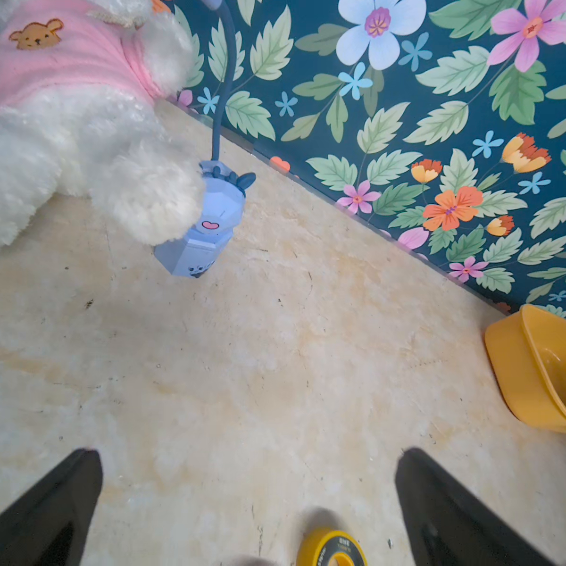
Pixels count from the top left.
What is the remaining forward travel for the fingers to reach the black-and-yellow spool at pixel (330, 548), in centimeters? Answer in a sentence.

The along-axis distance from the fingertips to the black-and-yellow spool at pixel (330, 548) works out to 6.6 centimeters.

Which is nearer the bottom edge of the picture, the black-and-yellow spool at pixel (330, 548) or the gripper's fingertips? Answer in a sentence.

The black-and-yellow spool at pixel (330, 548) is nearer the bottom of the picture than the gripper's fingertips.

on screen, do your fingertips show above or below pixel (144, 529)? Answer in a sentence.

In the picture, the fingertips are above pixel (144, 529).

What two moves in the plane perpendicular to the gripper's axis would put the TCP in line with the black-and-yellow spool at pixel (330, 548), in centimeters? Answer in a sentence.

To center the black-and-yellow spool at pixel (330, 548) on the tool axis, the gripper moves 5.7 centimeters right and 18.6 centimeters down.

